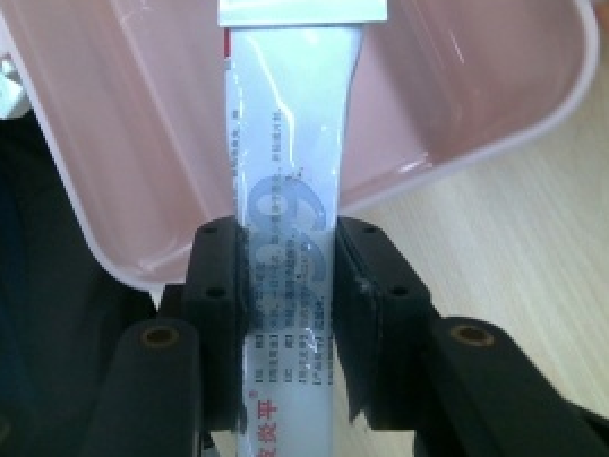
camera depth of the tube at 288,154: 94 millimeters
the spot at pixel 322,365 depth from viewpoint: 104 millimeters
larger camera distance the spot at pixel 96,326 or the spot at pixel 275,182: the spot at pixel 96,326
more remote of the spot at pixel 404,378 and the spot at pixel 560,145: the spot at pixel 560,145
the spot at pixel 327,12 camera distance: 88 millimeters
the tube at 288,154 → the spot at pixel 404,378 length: 44 millimeters
